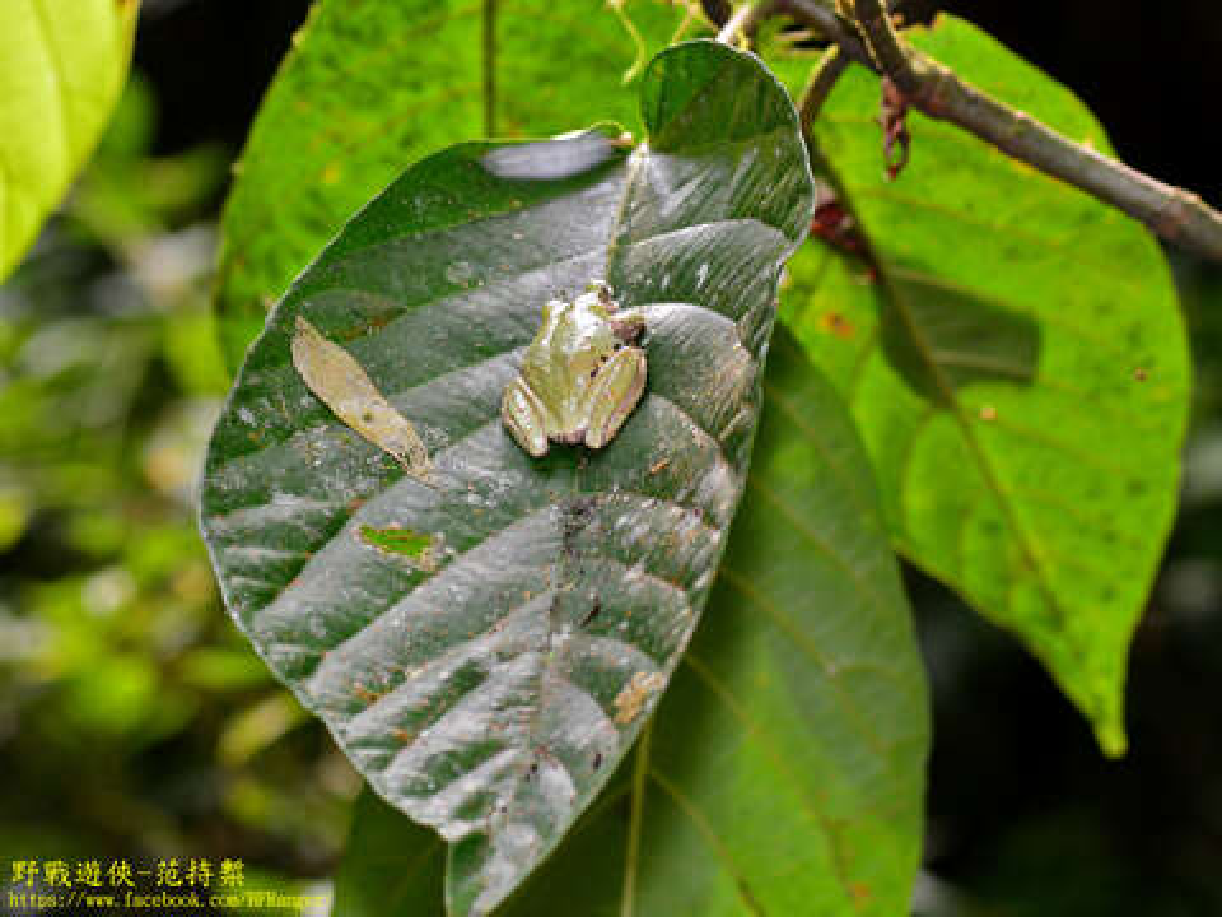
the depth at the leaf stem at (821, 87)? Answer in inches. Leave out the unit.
14
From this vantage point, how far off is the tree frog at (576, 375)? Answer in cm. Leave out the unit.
29
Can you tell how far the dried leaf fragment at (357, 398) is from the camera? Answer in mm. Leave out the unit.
302
